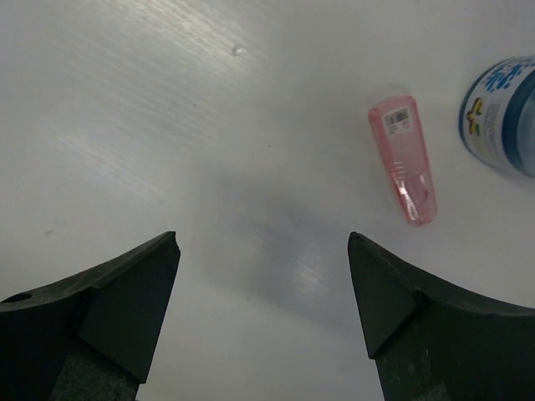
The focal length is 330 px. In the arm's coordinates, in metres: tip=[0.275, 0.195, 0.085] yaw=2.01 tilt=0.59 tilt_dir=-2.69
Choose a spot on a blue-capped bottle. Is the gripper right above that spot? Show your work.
Blue-capped bottle: pixel (496, 119)
Going straight down, the gripper lands at: (267, 198)
Offset right in the picture ≈ 0.120 m
Offset up in the picture ≈ 0.052 m
Picture right, in the arm's axes = (cos(yaw), sin(yaw)) = (cos(2.01), sin(2.01)) = (-0.425, 0.905)
Picture up, in the arm's axes = (-sin(yaw), cos(yaw)) = (-0.905, -0.425)
Move = offset right * picture right + offset up * picture up = 0.120 * (-0.425, 0.905) + 0.052 * (-0.905, -0.425) = (-0.098, 0.087) m
Goal = tip + move = (0.275, 0.195) + (-0.098, 0.087) = (0.177, 0.282) m
Distance to move = sqrt((-0.098)^2 + 0.087^2) = 0.131 m
Lined up (within 0.02 m)? 0.131 >= 0.02, so no
